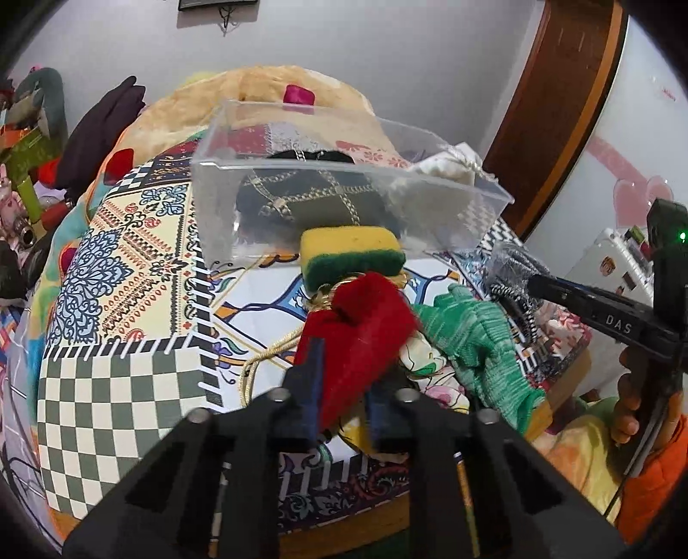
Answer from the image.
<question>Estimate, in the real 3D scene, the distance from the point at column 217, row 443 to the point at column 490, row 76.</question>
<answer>Roughly 2.270 meters</answer>
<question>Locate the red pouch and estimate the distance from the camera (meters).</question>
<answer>column 359, row 340, 0.105 meters</answer>
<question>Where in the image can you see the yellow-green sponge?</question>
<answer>column 351, row 254</answer>
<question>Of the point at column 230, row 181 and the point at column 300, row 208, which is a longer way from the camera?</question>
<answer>The point at column 300, row 208</answer>
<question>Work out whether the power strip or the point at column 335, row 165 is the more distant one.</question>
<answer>Can't see any power strip</answer>
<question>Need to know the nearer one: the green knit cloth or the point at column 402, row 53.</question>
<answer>The green knit cloth</answer>
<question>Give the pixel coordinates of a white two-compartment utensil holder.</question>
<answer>Not in frame</answer>
